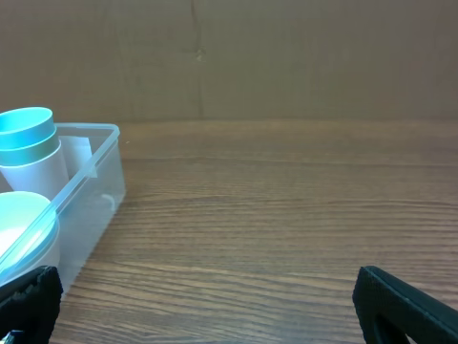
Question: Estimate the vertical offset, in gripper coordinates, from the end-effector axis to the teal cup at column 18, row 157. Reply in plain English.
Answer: Shift 58 millimetres down.

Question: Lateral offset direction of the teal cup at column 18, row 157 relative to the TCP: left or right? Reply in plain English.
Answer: I'm going with left.

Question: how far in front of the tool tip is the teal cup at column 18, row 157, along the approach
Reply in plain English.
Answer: 246 millimetres forward.

